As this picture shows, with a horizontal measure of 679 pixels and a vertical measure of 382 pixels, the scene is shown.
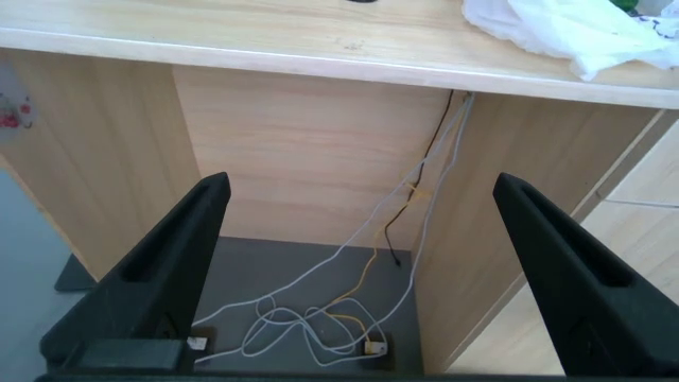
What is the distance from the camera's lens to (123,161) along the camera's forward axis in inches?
28.75

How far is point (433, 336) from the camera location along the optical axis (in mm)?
1053

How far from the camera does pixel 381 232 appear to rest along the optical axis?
1.318m

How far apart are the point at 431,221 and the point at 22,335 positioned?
1.312 metres

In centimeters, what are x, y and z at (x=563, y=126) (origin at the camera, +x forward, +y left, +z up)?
(55.5, -35.4, 11.3)

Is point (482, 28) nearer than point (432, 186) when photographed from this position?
Yes

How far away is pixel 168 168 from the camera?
3.024 feet

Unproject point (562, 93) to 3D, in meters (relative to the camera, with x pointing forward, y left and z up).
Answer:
(0.333, -0.212, 0.099)

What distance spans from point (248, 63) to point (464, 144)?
2.418 feet

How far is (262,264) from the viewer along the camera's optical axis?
4.314 ft

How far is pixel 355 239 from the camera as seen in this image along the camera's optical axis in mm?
1354

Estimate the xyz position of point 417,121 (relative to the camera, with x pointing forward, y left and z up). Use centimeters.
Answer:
(97.0, -21.3, 21.1)

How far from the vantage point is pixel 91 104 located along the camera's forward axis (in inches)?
24.71

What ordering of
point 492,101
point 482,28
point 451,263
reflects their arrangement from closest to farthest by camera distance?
point 482,28 < point 492,101 < point 451,263

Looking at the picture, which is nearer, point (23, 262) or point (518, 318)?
point (518, 318)

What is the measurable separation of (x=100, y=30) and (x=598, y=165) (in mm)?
602

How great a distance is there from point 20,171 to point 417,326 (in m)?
1.111

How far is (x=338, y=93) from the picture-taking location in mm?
922

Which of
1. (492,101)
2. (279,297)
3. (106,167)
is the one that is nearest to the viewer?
(106,167)

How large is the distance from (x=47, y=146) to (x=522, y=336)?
3.160 feet

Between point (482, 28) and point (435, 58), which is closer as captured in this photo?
point (435, 58)

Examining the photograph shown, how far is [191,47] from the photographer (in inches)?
12.45

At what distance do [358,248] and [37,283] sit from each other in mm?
1092
